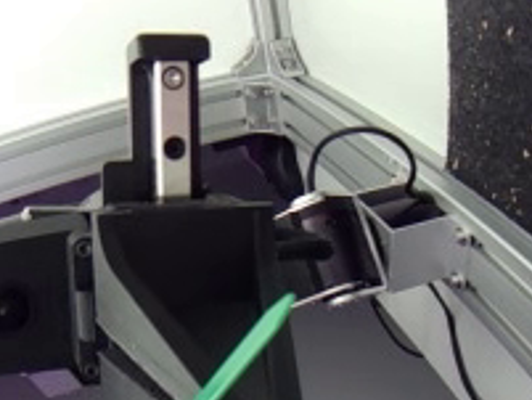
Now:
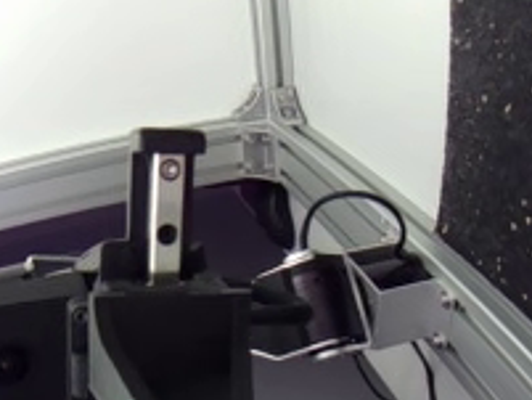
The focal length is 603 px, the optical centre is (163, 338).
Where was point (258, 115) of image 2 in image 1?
[257, 69]
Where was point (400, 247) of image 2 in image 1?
[411, 186]
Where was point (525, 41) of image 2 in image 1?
out of view
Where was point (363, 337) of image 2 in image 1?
[378, 280]
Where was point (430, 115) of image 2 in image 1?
[431, 49]
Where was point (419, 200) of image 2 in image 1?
[427, 138]
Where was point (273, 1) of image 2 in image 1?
out of view
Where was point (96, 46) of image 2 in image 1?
[88, 10]
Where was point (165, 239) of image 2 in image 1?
moved
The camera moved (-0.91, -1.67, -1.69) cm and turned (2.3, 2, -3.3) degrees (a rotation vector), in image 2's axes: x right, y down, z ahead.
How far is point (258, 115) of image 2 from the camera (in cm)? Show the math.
Same point in image 1: (257, 69)
Lens distortion: too large to triangulate
Estimated depth ≈ 74.2 cm
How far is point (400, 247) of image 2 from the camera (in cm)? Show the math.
Same point in image 1: (411, 186)
Lens distortion: too large to triangulate
Estimated depth ≈ 45.7 cm
